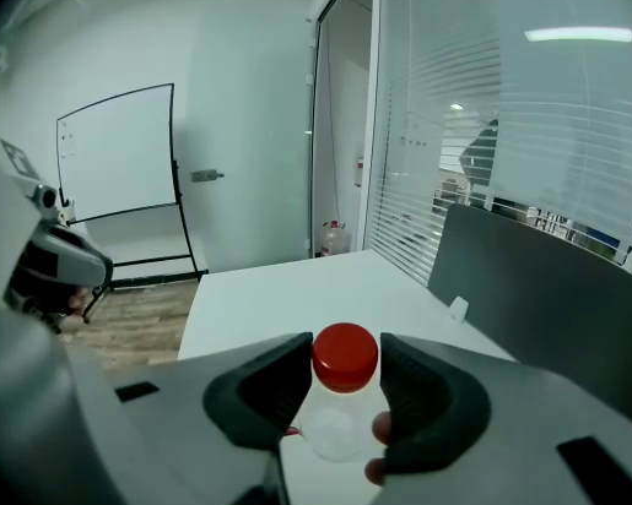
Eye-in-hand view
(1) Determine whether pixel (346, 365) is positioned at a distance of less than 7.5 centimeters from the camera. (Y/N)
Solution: N.
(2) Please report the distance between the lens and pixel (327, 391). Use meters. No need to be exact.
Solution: It's 0.25 meters away.
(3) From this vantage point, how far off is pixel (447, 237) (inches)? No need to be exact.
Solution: About 14 inches from the camera.
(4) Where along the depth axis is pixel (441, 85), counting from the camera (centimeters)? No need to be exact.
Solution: It's roughly 31 centimeters from the lens.
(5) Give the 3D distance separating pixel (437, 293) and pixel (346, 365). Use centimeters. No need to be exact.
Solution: That's roughly 42 centimeters.
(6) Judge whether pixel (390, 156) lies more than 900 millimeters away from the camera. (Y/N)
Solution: N.
